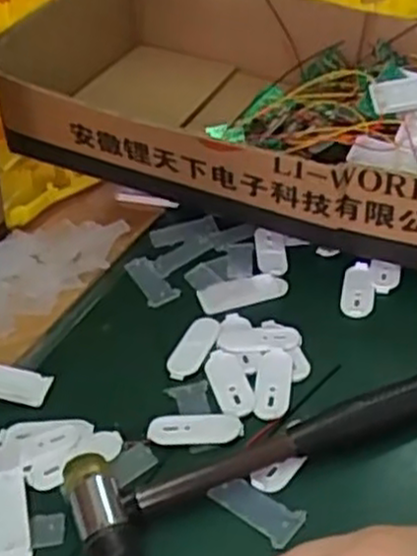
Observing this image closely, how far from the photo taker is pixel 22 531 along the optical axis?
35.9cm

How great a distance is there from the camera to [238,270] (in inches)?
19.45

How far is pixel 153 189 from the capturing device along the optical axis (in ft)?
1.746

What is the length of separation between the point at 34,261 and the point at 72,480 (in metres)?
0.199

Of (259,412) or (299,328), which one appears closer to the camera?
(259,412)

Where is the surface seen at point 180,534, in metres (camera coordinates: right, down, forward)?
(-0.013, 0.123, 0.356)

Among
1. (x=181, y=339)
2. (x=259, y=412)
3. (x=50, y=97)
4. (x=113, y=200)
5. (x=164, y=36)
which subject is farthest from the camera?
(x=164, y=36)

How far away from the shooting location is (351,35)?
0.615 metres

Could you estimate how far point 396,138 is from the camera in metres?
0.476

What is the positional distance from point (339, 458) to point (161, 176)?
23.2cm

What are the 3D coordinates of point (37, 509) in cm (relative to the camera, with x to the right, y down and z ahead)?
(-8.4, 11.5, 37.2)

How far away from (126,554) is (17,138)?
0.335 meters

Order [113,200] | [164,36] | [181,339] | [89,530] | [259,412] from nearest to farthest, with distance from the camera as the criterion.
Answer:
[89,530], [259,412], [181,339], [113,200], [164,36]

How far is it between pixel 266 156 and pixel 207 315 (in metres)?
0.105

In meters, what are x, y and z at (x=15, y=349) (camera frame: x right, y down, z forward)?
(-0.117, 0.043, 0.458)

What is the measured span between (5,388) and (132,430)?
80 millimetres

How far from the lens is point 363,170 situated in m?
0.437

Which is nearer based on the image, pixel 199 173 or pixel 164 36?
pixel 199 173

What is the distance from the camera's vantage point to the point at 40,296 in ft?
1.622

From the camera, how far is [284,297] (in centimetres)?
48.1

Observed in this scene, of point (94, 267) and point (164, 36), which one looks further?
point (164, 36)

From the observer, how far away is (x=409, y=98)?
472 mm

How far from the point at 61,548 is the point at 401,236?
0.874 feet
